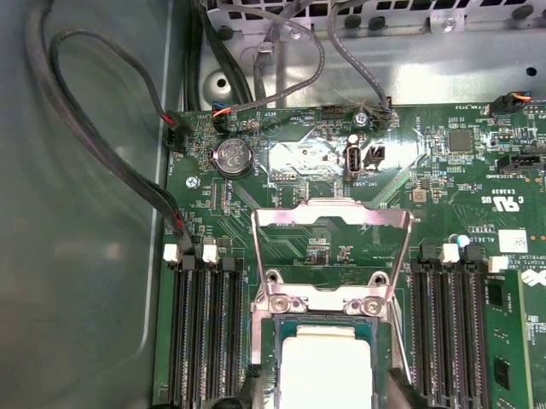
Q: Report the depth value at the point at (426, 389). Answer in cm. Round it. Digits only.
A: 16
Q: What is the true 3D distance from the point at (426, 389) to the point at (497, 265), in cm? Round it. Digits only.
A: 7
Q: Estimate depth: the point at (356, 195). Answer in cm. Round it. Digits only.
A: 18
